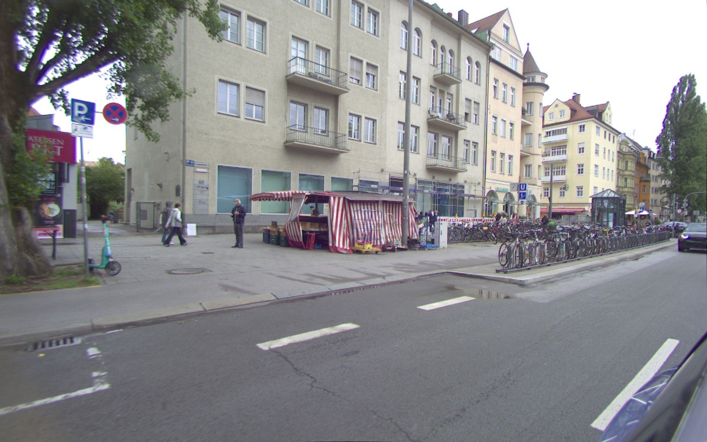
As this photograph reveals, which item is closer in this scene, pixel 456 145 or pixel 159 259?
pixel 159 259

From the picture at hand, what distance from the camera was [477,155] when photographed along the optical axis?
3733 cm

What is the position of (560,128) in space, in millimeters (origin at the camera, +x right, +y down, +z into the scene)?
(39261, -15759, 67662)

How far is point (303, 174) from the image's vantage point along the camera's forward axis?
2390 centimetres

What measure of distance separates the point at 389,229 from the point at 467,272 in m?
5.55

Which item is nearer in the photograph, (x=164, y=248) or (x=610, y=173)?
(x=164, y=248)

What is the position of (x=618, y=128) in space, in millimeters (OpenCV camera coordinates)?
(50423, -15863, 68416)

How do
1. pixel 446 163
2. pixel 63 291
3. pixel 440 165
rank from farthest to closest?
pixel 446 163, pixel 440 165, pixel 63 291

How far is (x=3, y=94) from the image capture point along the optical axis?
21.6 ft

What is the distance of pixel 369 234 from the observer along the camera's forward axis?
13939 mm

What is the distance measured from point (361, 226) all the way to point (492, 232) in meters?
8.45

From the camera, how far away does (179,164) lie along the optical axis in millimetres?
19170

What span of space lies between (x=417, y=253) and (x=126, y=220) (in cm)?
2758

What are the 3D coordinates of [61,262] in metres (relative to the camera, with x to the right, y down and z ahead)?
(-6.83, 1.04, 8.69)

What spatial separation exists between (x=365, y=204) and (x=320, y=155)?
10.9 metres

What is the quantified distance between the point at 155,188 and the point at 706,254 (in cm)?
2943

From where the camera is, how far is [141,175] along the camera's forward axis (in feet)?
86.3

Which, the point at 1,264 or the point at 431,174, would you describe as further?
the point at 431,174

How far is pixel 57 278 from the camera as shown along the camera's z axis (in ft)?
23.7

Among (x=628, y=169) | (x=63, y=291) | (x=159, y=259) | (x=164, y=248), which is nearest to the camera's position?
(x=63, y=291)

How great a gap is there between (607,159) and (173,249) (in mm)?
75387

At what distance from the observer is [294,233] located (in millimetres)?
14080

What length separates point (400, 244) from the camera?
1453 centimetres
